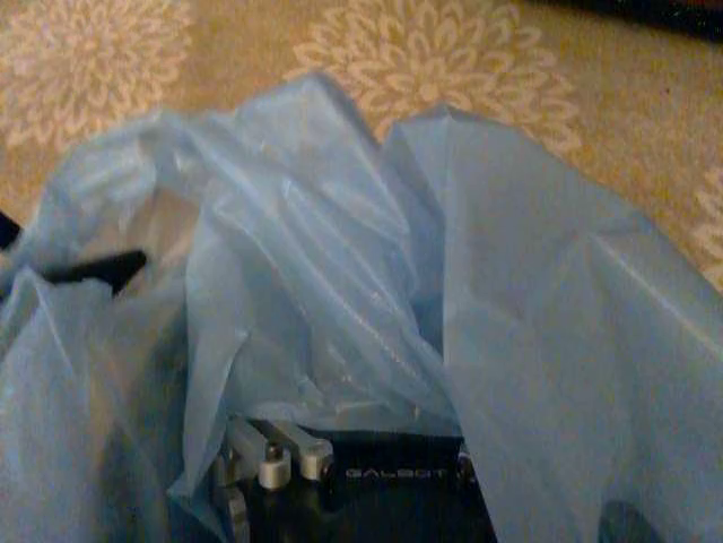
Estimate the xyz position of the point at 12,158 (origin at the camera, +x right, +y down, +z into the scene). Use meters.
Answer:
(-0.505, -0.124, 0.517)

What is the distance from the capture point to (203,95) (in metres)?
0.568

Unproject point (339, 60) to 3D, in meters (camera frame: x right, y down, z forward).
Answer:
(-0.045, -0.261, 0.593)

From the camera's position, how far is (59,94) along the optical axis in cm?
56.2

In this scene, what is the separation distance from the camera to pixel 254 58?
1.957 ft

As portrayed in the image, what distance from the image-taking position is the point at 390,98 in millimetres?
563

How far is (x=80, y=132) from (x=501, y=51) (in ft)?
2.152

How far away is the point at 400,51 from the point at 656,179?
401mm

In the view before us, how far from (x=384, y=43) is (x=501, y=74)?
0.627 feet

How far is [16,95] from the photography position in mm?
557

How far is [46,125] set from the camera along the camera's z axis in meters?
0.540

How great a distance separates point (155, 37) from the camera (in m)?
0.610

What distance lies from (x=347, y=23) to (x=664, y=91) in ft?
1.668

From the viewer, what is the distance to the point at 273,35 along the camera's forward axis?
615 mm
